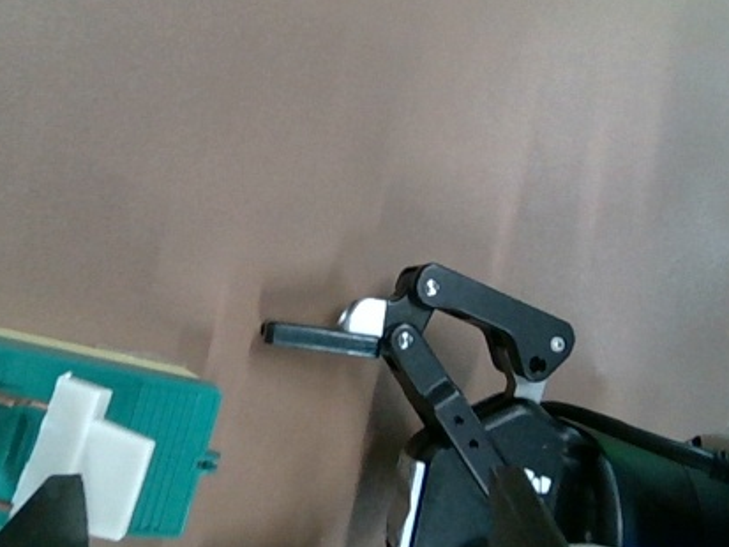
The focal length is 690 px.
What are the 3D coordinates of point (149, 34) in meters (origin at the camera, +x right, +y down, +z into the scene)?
(-0.067, -0.074, 0.204)

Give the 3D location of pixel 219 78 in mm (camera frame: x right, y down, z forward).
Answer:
(-48, -64, 219)

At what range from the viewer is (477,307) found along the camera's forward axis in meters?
0.226

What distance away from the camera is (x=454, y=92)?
28.0cm

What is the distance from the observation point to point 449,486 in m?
0.222

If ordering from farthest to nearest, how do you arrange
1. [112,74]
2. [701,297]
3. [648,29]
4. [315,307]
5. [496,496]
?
1. [701,297]
2. [648,29]
3. [315,307]
4. [112,74]
5. [496,496]

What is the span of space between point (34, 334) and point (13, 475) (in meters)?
0.046

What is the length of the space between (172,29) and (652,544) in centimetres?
21.5

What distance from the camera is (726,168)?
1.346 feet

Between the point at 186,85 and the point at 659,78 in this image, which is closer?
the point at 186,85

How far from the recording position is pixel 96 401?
15.6 centimetres

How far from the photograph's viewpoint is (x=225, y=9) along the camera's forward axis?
21.8 cm

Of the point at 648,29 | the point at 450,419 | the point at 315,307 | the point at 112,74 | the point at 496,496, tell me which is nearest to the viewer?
the point at 496,496

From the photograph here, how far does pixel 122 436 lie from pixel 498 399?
0.429 ft

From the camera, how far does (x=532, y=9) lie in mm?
302

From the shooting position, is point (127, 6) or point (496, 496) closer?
point (496, 496)

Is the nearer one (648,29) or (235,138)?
(235,138)

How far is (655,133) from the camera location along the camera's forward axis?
1.198 feet

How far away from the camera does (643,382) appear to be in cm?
37.6

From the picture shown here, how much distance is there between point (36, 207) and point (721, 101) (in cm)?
37.9

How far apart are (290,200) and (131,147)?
58mm

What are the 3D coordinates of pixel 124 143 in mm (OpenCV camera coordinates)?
(-73, -40, 203)

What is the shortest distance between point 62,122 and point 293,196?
0.264ft
